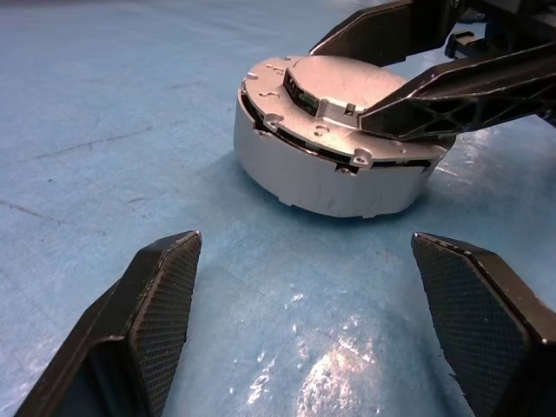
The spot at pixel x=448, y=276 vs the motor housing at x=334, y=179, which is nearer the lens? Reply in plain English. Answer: The spot at pixel x=448, y=276 is the nearer one.
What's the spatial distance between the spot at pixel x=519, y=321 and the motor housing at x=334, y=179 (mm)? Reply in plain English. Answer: 72 mm
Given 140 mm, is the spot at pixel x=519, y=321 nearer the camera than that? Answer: yes
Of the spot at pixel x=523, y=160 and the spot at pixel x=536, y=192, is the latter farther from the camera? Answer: no
